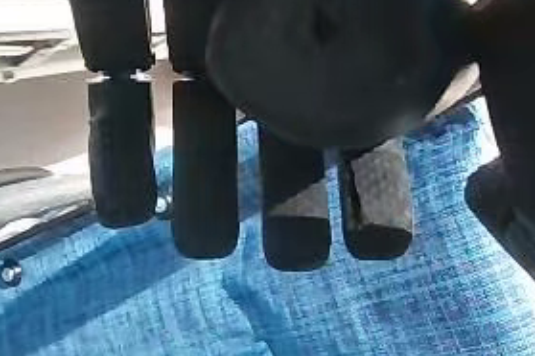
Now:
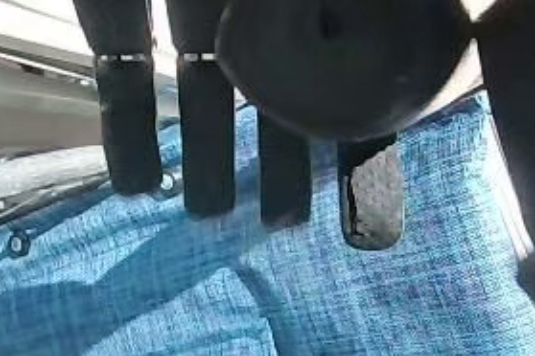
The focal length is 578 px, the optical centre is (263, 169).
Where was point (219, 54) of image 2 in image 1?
on the gripper
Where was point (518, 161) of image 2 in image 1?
on the gripper
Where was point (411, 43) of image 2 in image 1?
on the gripper
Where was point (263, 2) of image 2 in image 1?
on the gripper
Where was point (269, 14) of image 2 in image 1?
on the gripper
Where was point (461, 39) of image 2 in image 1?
on the gripper
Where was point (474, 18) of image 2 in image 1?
on the gripper
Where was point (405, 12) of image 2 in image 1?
on the gripper
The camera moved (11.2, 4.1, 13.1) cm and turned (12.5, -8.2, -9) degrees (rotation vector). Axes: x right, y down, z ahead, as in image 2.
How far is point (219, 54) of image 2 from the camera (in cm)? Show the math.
Same point in image 1: it moves with the camera, so can't triangulate
Depth ≈ 8.4 cm
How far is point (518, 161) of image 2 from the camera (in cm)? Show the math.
Same point in image 1: it moves with the camera, so can't triangulate
Depth ≈ 7.2 cm
